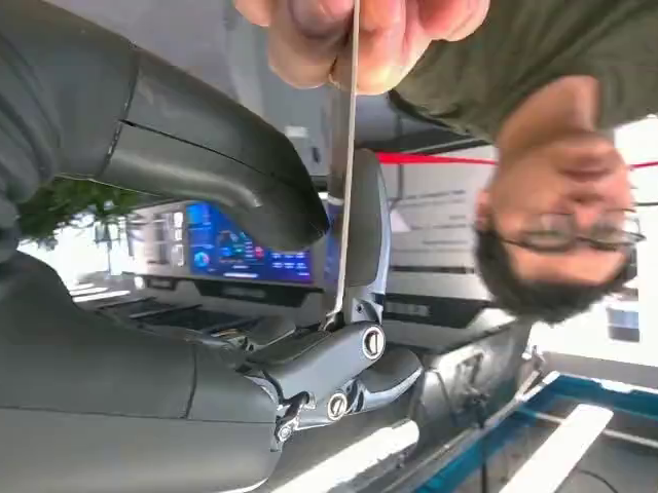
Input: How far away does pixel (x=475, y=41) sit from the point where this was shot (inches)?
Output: ~20.9 inches
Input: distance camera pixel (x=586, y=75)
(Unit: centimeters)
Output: ~57.1 centimeters
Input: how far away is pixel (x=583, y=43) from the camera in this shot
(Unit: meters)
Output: ~0.556 meters
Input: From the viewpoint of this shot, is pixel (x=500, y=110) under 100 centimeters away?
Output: Yes
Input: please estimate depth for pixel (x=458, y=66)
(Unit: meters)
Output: ~0.541 meters
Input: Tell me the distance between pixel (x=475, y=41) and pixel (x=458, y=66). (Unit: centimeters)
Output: ~3.3 centimeters
